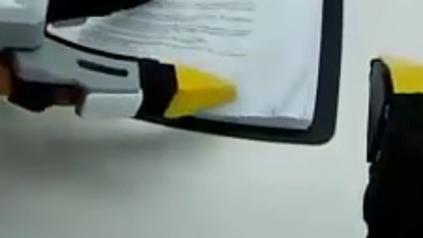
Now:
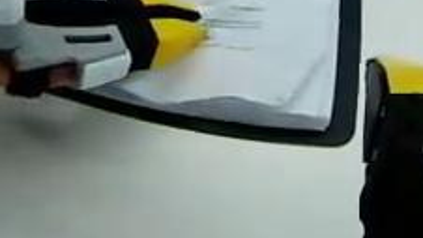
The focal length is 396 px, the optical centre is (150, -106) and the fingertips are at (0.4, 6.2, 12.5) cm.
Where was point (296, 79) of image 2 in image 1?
[286, 83]
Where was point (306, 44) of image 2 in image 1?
[292, 50]
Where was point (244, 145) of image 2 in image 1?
[235, 144]
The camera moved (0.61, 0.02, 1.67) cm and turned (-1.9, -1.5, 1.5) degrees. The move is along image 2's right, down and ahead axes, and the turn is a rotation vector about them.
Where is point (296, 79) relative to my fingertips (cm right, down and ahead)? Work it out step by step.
In image 1: (286, 83)
Lens distortion: large, but it has little effect on this depth
With the camera's turn undone = (286, 83) rotated by (1.9, 1.5, -1.5) degrees = (300, 65)
Shift in y = 65 − 79 = -14 px
Pixels from centre = 65 − (-106) = 171 px
Depth = (focal length × move down − pixels from centre × move ahead) / shift = (396 × 0.02 − 171 × 1.67) / (-14) = (7.92 − 285.57) / (-14) = -277.65 / (-14) = 19.8 cm
Right of the camera ≈ 8.4 cm
Down from the camera ≈ 10.6 cm
From the fingertips = (right, down, depth) − fingertips = (8.4, 10.6, 19.8) − (0.4, 6.2, 12.5) = (8.0, 4.4, 7.3) cm
Would the fingertips close on that exact spot? no
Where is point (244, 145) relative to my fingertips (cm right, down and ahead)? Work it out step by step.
In image 1: (235, 144)
Lens distortion: large, but it has little effect on this depth
With the camera's turn undone = (235, 144) rotated by (1.9, 1.5, -1.5) degrees = (250, 125)
Shift in y = 125 − 145 = -20 px
Pixels from centre = 125 − (-106) = 231 px
Depth = (focal length × move down − pixels from centre × move ahead) / shift = (396 × 0.02 − 231 × 1.67) / (-20) = (7.92 − 385.77) / (-20) = -377.85 / (-20) = 18.9 cm
Right of the camera ≈ 5.4 cm
Down from the camera ≈ 14.4 cm
From the fingertips = (right, down, depth) − fingertips = (5.4, 14.4, 18.9) − (0.4, 6.2, 12.5) = (5.0, 8.2, 6.4) cm
Would the fingertips close on that exact spot? no
